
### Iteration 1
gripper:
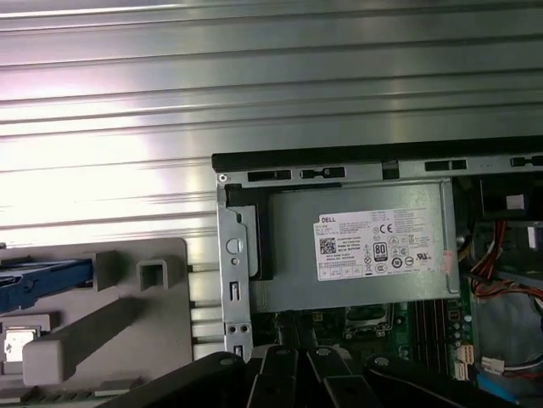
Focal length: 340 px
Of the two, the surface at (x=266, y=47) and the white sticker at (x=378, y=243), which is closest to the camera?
The white sticker at (x=378, y=243) sits closer.
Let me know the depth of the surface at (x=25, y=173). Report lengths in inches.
It's about 14.6 in away.

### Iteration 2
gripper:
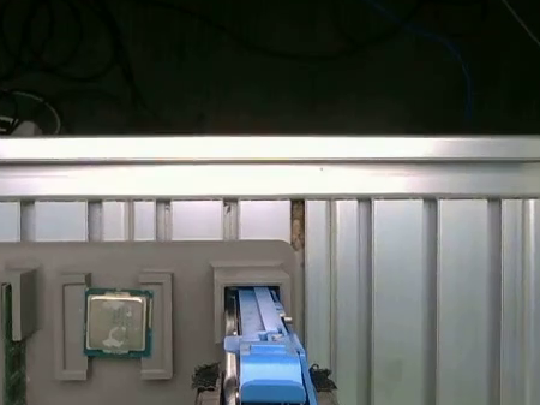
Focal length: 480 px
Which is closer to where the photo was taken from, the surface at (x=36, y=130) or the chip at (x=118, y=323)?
I'd say the chip at (x=118, y=323).
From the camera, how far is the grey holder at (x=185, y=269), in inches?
The camera is 10.5 in from the grey holder at (x=185, y=269).
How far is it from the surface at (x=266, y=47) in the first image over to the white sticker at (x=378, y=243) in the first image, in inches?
10.7 in or so.
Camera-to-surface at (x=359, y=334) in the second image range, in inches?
Around 11.3 in.
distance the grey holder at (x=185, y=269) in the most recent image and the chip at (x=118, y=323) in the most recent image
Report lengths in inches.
My estimate is 1.8 in.
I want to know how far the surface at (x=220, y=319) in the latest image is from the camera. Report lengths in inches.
The camera is 9.8 in from the surface at (x=220, y=319) in the latest image.
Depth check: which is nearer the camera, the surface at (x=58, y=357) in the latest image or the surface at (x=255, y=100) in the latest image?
The surface at (x=58, y=357) in the latest image, it seems.
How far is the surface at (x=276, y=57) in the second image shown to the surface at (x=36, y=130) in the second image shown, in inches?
Straight line: 22.6 in.
